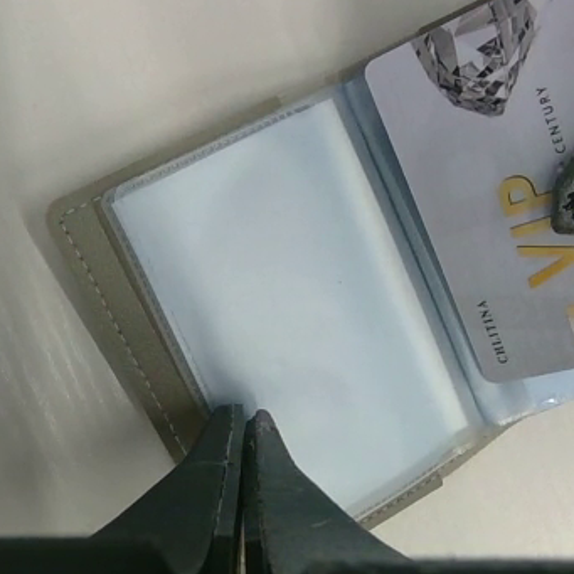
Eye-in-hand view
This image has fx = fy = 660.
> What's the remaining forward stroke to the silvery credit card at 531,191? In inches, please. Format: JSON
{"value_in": 1.3}
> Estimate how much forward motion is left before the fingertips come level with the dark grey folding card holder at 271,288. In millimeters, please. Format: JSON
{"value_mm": 26}
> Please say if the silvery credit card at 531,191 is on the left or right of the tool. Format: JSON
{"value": "right"}
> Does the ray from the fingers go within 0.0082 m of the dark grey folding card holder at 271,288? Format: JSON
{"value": false}
